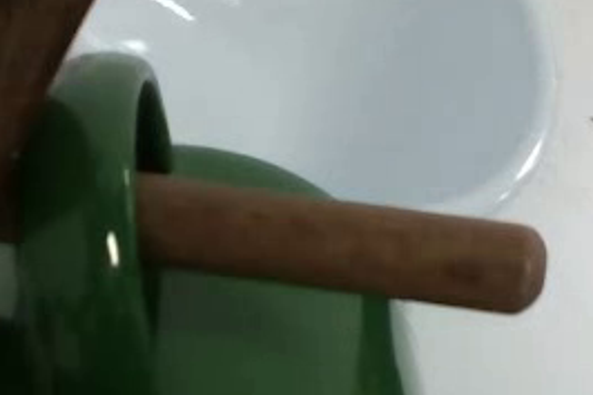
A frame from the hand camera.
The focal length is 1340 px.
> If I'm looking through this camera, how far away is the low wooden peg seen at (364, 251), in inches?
About 6.1 in
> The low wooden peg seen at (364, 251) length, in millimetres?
About 48 mm
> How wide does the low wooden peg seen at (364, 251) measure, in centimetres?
About 1.0 cm
